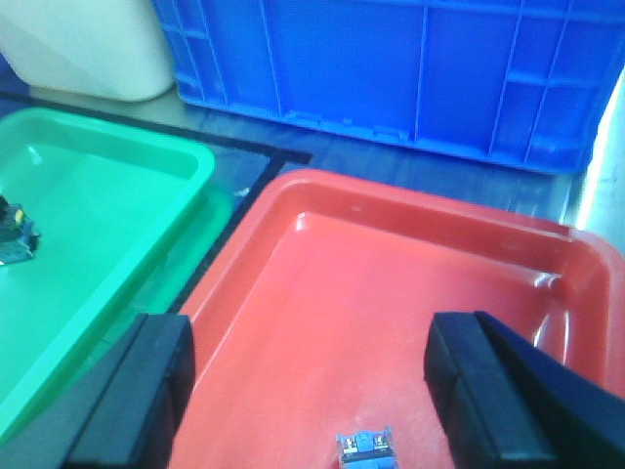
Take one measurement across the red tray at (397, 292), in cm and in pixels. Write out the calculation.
True span ≈ 18.1 cm
Edges: (397, 189), (397, 448)
Apparent span = 448 - 189 = 259 px
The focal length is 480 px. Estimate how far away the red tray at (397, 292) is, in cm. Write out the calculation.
Distance = focal length * true span / apparent span = 480 * 18.1 / 259 = 33.5 cm
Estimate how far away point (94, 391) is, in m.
0.085
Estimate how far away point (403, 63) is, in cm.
39.4
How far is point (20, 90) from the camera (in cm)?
59.4
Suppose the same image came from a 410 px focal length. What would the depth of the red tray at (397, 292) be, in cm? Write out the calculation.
Distance = focal length * true span / apparent span = 410 * 18.1 / 259 = 28.7 cm
